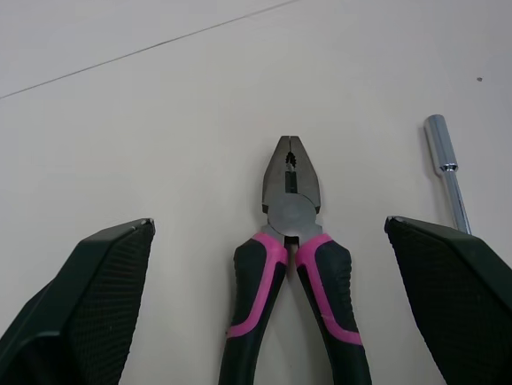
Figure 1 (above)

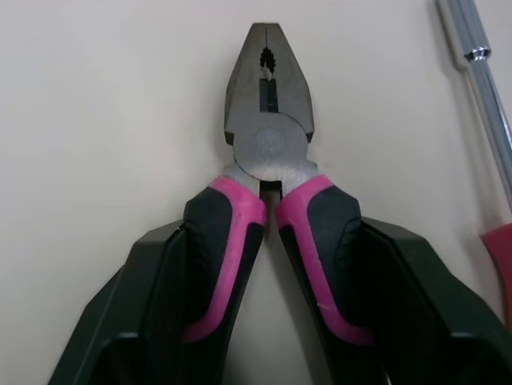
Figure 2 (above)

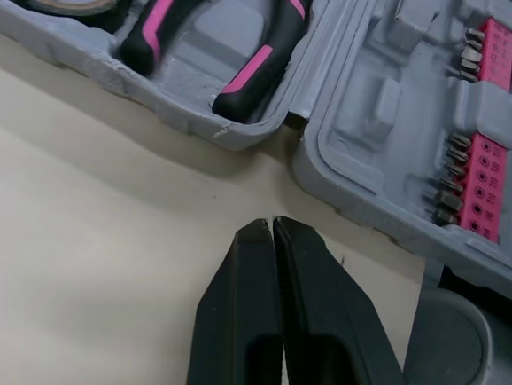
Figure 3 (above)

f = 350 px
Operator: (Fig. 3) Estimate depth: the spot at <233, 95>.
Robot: About 4.7in from the camera.
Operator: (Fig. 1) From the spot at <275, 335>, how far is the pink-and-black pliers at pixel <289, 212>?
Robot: The distance is about 1.9in.
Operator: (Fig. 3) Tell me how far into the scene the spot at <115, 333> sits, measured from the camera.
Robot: Approximately 4.1in.
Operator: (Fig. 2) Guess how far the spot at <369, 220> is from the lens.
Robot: Its depth is about 3.3in.
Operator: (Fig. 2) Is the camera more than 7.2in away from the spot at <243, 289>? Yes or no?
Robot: No
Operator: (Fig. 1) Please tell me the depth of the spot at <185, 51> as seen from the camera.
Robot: Depth: 8.7in.
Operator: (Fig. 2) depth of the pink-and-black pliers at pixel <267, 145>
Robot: About 3.8in.
